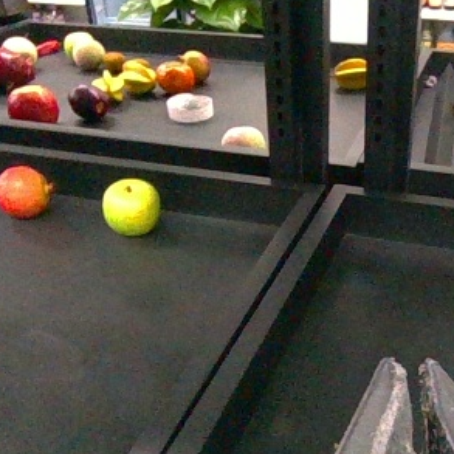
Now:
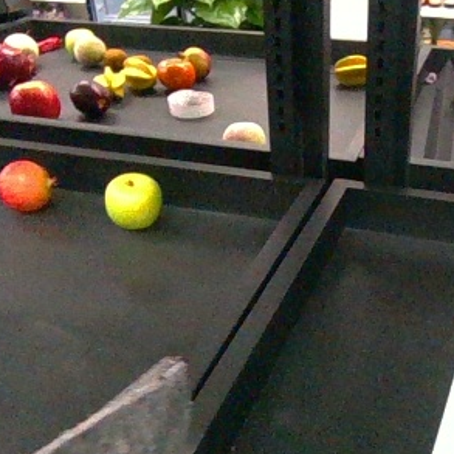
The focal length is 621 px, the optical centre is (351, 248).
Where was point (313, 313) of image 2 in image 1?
[313, 321]
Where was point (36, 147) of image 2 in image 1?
[34, 153]
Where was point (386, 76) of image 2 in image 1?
[386, 80]
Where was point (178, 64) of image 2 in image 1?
[177, 67]
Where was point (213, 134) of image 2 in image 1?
[211, 138]
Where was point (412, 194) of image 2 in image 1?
[413, 200]
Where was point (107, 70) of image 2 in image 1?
[106, 74]
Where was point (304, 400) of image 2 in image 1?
[303, 411]
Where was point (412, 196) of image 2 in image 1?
[413, 202]
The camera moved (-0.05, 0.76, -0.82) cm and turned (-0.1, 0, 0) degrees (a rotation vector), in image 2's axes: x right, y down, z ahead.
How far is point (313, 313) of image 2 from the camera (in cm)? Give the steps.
In image 1: (313, 321)
Lens distortion: small
With the camera's turn undone = (313, 321) rotated by (0.1, 0, 0) degrees = (313, 320)
Disparity in y = 320 - 313 = 7 px, too small to triangulate
Estimated depth: about 76.0 cm
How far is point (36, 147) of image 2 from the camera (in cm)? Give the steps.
In image 1: (34, 153)
Lens distortion: small
With the camera's turn undone = (34, 153) rotated by (0.1, 0, 0) degrees = (34, 152)
Disparity in y = 152 - 147 = 5 px, too small to triangulate
Estimated depth: about 100.6 cm
